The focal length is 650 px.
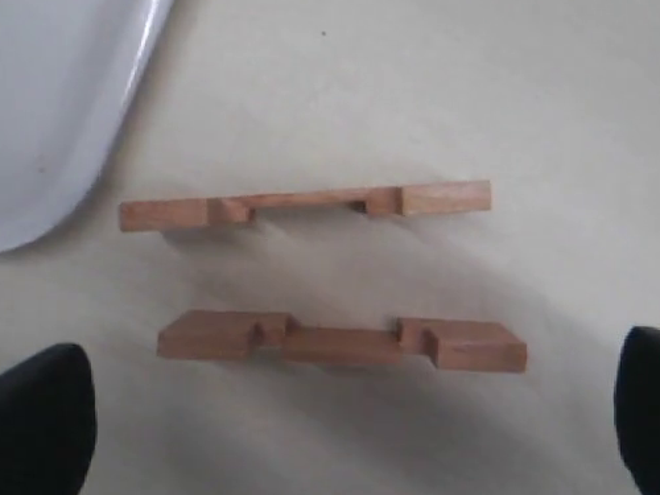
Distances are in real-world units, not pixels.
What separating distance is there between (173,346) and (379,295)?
0.164 feet

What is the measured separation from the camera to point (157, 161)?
0.155m

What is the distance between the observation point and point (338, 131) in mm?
154

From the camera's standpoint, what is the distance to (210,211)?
0.439 feet

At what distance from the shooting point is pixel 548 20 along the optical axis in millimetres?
153

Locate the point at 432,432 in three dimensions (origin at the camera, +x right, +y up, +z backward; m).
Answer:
(0.025, -0.045, -0.160)

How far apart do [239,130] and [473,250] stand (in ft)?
0.206

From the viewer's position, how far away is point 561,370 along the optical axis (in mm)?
158

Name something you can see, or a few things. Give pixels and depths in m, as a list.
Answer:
- tray (15, 86): 0.151 m

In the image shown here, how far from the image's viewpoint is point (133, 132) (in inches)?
6.07

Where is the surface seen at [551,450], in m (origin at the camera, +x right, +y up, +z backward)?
(0.053, -0.049, -0.160)

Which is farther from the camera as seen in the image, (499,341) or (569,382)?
(569,382)

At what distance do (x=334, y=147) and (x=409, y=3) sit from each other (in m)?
0.038

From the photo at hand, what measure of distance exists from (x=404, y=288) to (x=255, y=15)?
7.4 cm

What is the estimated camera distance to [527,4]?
153mm

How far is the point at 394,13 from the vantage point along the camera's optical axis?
0.153 m
